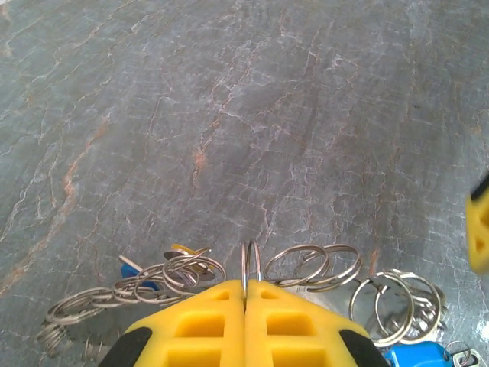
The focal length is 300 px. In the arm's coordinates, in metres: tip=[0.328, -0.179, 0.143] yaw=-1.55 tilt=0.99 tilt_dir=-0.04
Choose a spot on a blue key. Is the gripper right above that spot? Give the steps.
Blue key: at (426, 353)
Where the gripper would land: (231, 332)
Gap right in the picture ≈ 0.132 m
Gap up in the picture ≈ -0.014 m
Picture right, in the arm's axes = (cos(yaw), sin(yaw)) = (cos(-1.55), sin(-1.55)) = (0.021, -1.000)
Picture up, in the arm's axes = (-sin(yaw), cos(yaw)) = (1.000, 0.021)
Move = gap right · picture right + gap up · picture up = 0.132 · (0.021, -1.000) + (-0.014) · (1.000, 0.021) = (-0.011, -0.132) m
New position = tip + move = (0.328, -0.179) + (-0.011, -0.132) = (0.317, -0.311) m
Distance to move = √((-0.011)² + (-0.132)²) = 0.132 m
Lined up (within 0.02 m)? 0.132 ≥ 0.02, so no
